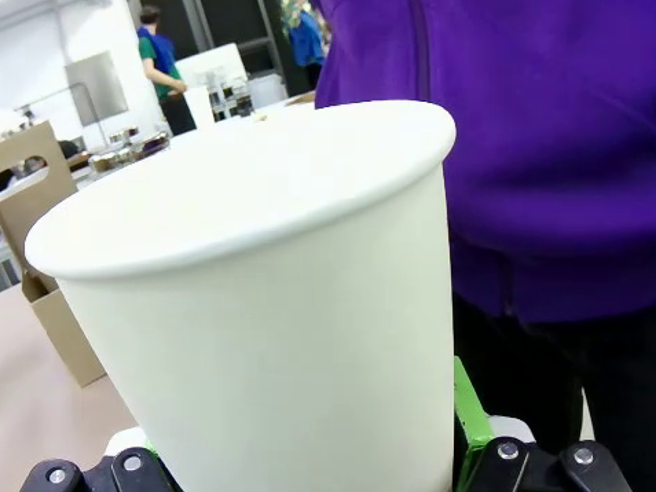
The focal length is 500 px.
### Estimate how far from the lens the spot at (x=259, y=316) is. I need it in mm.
63 millimeters

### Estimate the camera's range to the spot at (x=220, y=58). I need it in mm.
4726 millimeters

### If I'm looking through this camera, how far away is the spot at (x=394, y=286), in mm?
70 millimeters

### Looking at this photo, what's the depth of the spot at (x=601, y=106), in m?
0.192 meters

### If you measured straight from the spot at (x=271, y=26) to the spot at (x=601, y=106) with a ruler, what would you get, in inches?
258.7 inches

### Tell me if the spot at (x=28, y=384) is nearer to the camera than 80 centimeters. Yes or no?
yes

